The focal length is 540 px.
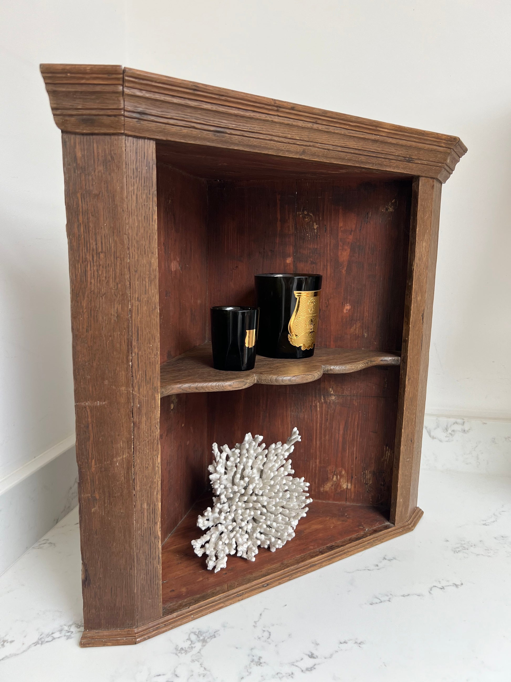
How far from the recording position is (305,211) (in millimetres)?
927

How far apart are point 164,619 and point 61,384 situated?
50cm

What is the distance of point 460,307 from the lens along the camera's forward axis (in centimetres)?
115

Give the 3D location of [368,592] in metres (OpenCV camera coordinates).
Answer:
(0.16, 0.35, 0.75)

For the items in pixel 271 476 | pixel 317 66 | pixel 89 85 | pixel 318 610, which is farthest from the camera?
pixel 317 66

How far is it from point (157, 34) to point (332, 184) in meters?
0.58

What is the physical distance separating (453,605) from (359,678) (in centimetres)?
20

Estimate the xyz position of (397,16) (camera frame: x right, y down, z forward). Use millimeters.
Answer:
(282, -645, 1068)

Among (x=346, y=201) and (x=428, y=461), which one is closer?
(x=346, y=201)

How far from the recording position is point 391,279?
0.92 m

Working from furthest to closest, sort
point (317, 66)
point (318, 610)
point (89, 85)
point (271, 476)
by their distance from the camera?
1. point (317, 66)
2. point (271, 476)
3. point (318, 610)
4. point (89, 85)

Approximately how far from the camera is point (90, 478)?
61 cm

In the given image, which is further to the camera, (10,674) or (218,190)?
(218,190)

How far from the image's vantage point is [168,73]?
116 centimetres

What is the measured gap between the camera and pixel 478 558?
2.78 feet

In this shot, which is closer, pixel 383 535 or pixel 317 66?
pixel 383 535

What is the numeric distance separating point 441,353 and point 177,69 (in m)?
0.84

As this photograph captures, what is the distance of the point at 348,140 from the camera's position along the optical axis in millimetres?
707

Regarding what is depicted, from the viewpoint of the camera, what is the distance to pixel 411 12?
3.49ft

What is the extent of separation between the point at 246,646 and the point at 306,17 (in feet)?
3.70

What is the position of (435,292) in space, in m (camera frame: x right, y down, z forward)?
(0.39, -0.10, 1.15)

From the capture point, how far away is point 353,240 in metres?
0.93

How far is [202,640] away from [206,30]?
3.71 ft
